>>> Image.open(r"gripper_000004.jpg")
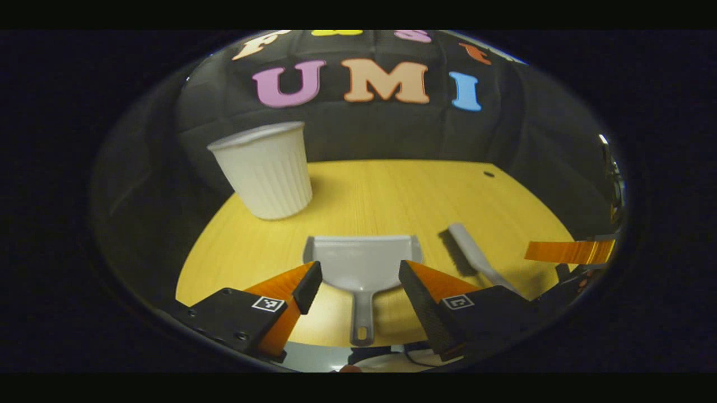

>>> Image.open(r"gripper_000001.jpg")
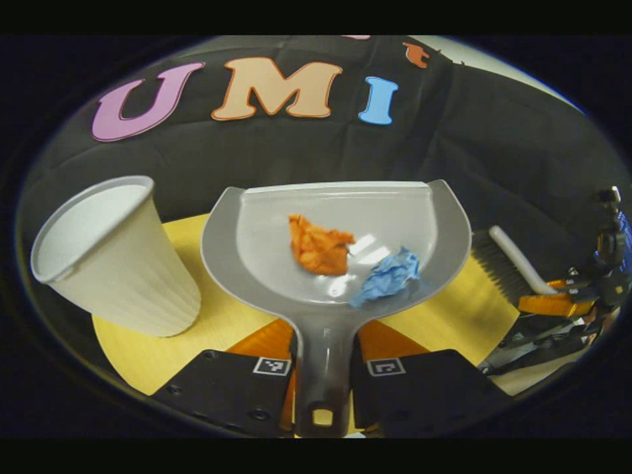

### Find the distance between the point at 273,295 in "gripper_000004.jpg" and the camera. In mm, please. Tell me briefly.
Roughly 83 millimeters.

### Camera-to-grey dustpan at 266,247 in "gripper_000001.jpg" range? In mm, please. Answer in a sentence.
The depth is 177 millimeters.

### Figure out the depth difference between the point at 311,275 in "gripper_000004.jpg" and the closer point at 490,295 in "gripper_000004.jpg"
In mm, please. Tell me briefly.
57 millimeters behind.

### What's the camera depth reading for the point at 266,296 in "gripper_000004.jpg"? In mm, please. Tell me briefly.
81 millimeters, roughly.

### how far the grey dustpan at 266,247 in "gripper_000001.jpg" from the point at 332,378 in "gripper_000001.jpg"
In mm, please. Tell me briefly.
About 128 millimeters, straight-line.

